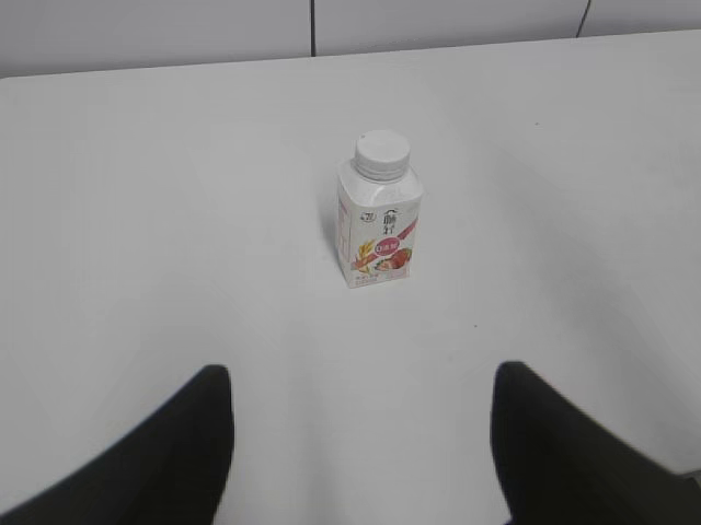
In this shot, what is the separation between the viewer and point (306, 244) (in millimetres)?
467

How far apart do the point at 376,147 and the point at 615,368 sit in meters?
0.232

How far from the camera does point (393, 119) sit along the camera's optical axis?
59.2 centimetres

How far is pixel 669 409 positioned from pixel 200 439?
1.193 feet

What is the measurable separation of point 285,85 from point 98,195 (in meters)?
0.252

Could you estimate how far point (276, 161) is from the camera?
0.543 metres

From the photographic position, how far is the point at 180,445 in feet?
0.293

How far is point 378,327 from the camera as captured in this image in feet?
1.342

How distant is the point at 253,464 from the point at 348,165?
0.660 feet

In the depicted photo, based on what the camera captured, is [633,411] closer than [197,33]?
Yes

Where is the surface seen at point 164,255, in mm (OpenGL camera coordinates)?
(-157, -9, -456)

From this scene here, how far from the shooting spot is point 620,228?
0.479 meters

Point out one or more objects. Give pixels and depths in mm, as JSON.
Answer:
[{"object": "bottle", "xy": [379, 234], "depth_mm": 365}]

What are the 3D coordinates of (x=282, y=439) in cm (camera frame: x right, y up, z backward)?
(-4.4, -12.6, -35.1)

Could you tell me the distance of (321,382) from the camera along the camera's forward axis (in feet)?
1.241

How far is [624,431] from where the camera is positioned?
351 millimetres

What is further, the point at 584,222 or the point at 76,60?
the point at 76,60

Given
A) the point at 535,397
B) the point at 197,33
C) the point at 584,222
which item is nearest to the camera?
the point at 535,397
